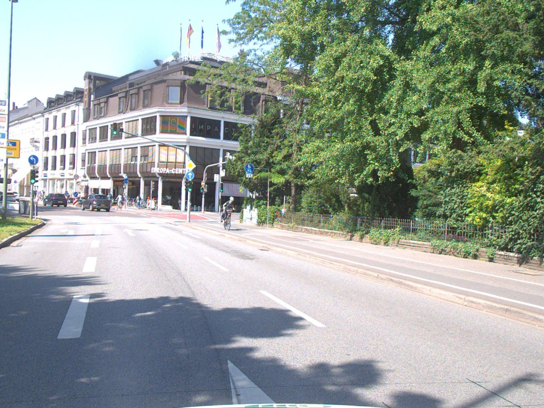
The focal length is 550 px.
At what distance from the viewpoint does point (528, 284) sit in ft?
36.8

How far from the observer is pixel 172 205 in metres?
67.4

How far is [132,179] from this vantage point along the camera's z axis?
6965 cm

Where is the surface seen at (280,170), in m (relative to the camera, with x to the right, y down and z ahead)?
(0.52, -2.00, 34.85)

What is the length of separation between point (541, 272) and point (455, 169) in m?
4.84

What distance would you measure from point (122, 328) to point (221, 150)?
60.2 meters

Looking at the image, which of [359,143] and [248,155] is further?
[248,155]

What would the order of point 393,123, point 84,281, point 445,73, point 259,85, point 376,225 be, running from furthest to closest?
point 259,85
point 376,225
point 393,123
point 445,73
point 84,281

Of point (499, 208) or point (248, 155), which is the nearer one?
point (499, 208)

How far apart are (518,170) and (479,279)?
4.38 metres

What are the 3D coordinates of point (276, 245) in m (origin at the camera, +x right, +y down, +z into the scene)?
(0.17, 1.43, 19.89)

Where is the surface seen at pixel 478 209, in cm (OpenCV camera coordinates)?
(627, 17, 1681)

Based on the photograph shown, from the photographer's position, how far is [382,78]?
20.5 meters

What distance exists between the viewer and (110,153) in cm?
7434

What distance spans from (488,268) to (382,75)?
29.2ft

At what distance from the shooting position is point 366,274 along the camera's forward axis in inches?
507

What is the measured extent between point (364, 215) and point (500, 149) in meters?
10.9

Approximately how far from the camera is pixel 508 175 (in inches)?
606

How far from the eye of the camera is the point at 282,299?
9.15 meters

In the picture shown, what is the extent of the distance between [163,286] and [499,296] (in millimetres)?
5899

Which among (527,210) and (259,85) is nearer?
(527,210)

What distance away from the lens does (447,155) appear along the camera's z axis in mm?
17364

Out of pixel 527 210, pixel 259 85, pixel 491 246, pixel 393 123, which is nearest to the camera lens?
pixel 527 210
